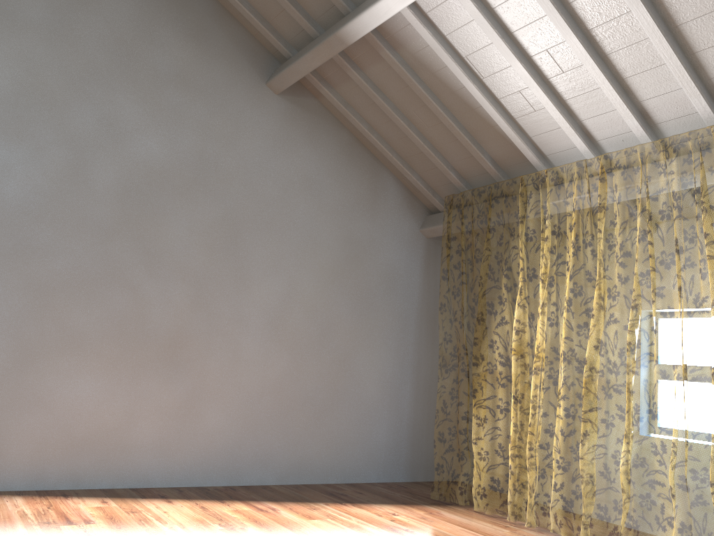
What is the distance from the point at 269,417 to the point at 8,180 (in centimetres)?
254

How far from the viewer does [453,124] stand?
15.9ft

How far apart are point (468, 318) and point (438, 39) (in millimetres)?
10844

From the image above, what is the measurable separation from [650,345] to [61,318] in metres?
11.0

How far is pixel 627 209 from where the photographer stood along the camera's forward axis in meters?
12.0

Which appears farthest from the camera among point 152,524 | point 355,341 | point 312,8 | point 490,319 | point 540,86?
point 490,319

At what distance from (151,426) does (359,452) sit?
185 centimetres

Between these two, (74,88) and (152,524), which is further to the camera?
(74,88)

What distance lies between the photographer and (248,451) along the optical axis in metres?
4.83

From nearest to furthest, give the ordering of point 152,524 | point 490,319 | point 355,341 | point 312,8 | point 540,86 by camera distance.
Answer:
point 152,524 < point 540,86 < point 312,8 < point 355,341 < point 490,319

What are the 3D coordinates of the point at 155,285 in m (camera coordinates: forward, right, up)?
(4.53, -1.47, -0.13)

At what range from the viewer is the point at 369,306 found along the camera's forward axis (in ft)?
18.4

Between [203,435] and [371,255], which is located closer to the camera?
[203,435]

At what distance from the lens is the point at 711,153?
437 inches

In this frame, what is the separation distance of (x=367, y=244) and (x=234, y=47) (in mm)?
2023

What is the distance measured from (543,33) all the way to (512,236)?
1156 cm

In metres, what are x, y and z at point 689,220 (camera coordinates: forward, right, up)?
(11.73, 6.30, 0.91)

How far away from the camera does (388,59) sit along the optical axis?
15.0ft

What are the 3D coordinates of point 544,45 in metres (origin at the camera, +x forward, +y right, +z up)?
(3.92, 1.19, 1.41)

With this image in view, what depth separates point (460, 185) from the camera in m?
5.45

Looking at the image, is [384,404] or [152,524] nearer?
[152,524]

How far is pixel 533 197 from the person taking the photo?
1428 cm

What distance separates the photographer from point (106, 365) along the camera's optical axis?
429 centimetres
